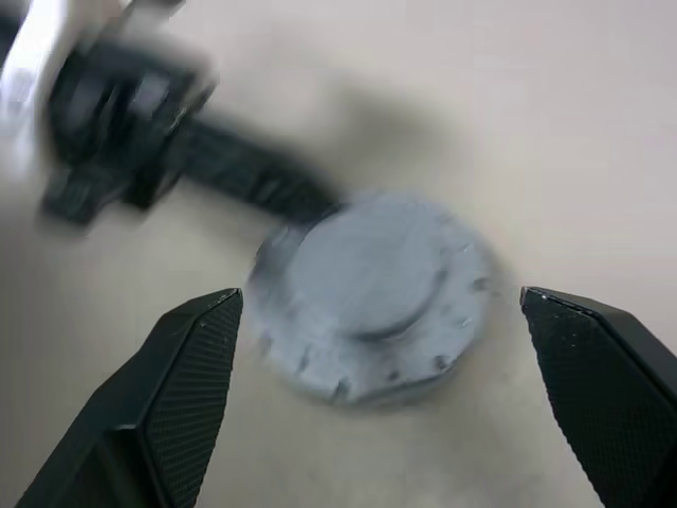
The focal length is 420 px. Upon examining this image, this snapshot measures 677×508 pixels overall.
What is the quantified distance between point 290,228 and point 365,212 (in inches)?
1.26

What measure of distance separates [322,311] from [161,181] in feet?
0.249

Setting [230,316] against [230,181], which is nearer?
[230,316]

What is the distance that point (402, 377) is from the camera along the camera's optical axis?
5.82 inches

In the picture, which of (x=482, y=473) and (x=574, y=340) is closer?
(x=574, y=340)

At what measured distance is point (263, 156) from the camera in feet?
0.515

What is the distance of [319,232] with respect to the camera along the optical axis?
171 millimetres

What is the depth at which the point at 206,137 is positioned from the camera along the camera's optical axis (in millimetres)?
149

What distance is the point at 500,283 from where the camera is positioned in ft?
0.595

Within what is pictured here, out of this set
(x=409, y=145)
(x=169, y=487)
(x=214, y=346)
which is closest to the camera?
(x=169, y=487)

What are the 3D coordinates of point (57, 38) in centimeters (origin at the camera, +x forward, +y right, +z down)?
(13.1, -8.8, -6.9)

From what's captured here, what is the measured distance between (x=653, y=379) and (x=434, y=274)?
0.100m

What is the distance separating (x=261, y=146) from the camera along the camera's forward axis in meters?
0.158

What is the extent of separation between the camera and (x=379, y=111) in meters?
0.248

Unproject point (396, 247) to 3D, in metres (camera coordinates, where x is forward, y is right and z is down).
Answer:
(0.167, 0.025, -0.003)

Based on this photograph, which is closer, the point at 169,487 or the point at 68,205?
the point at 169,487

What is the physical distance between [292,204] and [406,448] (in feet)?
0.328

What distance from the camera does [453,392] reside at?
0.159m

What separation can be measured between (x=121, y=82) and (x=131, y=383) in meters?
0.112

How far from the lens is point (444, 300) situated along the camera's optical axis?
15.7 centimetres

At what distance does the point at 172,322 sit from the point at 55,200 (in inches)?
3.53

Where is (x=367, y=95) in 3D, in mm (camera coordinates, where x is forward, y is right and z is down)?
(257, 21, -98)

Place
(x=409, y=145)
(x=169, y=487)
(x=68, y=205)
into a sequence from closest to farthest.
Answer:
(x=169, y=487) < (x=68, y=205) < (x=409, y=145)
